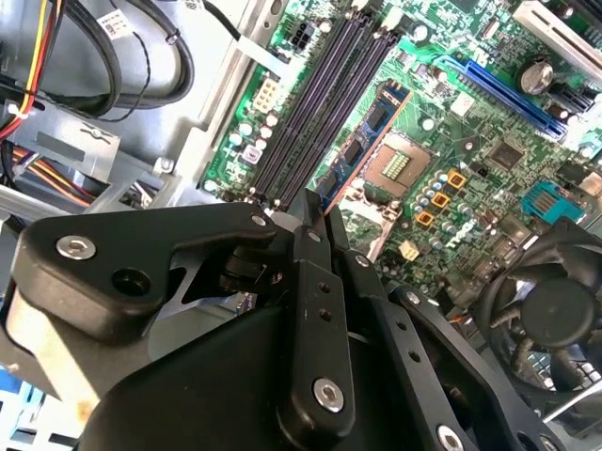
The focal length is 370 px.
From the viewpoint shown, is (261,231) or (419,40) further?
(419,40)

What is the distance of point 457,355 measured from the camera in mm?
97

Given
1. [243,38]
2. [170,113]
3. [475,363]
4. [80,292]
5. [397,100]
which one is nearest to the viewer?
[80,292]

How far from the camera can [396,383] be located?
7.4cm

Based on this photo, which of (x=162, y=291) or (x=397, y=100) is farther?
(x=397, y=100)

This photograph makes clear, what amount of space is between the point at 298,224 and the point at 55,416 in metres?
0.15

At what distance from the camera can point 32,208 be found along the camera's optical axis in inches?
7.09

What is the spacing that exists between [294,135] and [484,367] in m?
0.19

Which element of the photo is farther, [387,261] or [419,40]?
[387,261]

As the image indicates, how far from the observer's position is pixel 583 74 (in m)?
0.24

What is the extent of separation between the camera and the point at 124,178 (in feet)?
0.79

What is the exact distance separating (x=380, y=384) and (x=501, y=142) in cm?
24.3

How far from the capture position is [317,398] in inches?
2.39

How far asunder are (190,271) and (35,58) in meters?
0.17

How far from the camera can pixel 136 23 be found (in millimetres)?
226

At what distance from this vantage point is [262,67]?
0.23 meters

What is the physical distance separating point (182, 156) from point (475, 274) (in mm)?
260

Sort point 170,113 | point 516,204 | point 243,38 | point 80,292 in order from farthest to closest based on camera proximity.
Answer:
point 516,204 → point 170,113 → point 243,38 → point 80,292

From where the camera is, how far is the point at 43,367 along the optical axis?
0.222 ft

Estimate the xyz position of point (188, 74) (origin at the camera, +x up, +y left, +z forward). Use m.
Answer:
(0.099, 0.073, 0.244)

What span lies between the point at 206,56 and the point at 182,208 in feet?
0.60

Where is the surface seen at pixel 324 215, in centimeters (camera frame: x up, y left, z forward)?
(0.4, -1.0, 15.0)

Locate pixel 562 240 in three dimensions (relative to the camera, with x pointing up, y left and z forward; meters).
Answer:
(-0.010, -0.166, 0.233)
